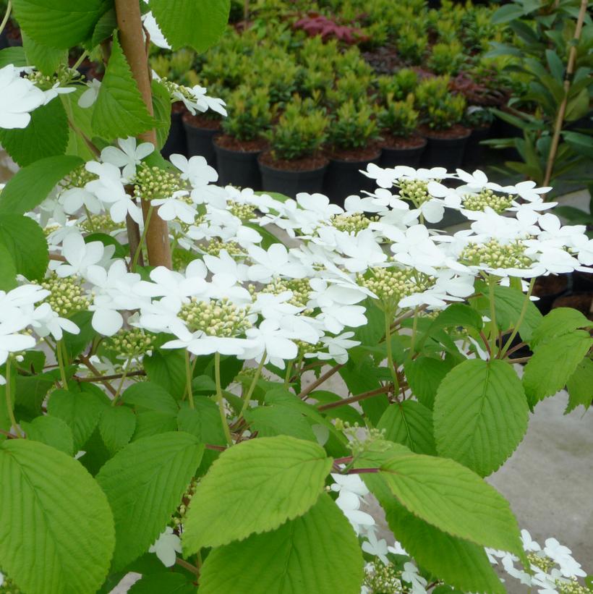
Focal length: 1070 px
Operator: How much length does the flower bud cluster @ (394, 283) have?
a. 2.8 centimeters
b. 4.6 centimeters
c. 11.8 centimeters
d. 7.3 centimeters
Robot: b. 4.6 centimeters
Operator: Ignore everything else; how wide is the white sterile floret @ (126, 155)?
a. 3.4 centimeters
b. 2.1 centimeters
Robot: a. 3.4 centimeters
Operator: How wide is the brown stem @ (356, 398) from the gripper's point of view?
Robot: 0.4 centimeters
